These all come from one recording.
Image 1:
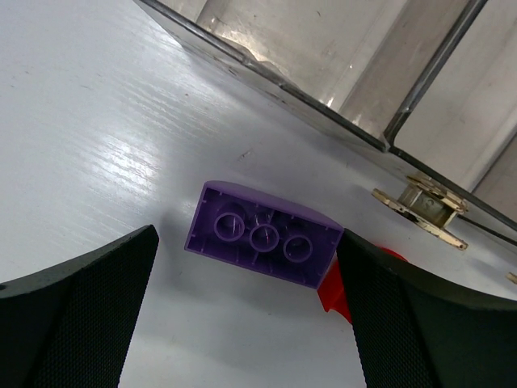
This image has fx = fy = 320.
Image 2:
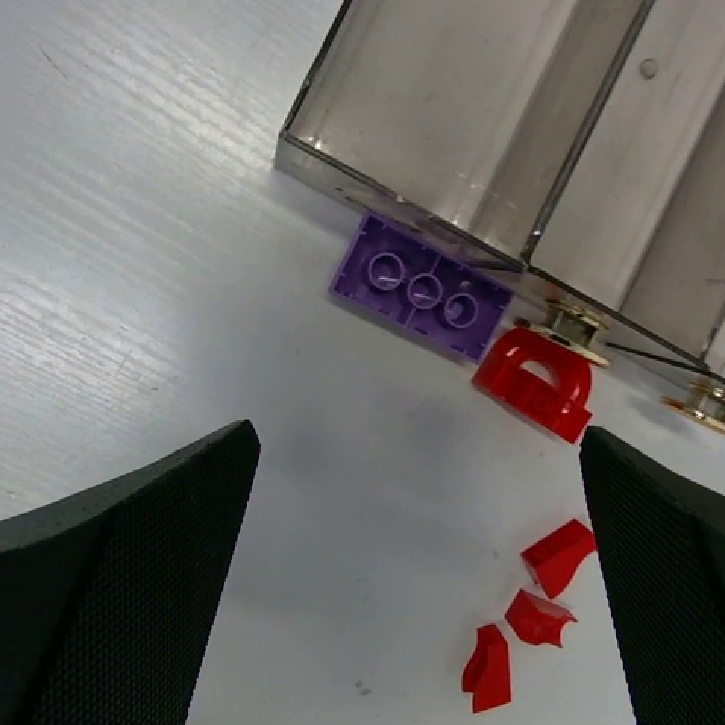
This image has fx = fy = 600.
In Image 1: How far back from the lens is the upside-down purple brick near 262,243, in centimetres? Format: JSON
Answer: {"answer_cm": 13.9}
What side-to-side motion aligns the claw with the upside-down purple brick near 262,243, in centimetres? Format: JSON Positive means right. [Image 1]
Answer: {"right_cm": 0.9}
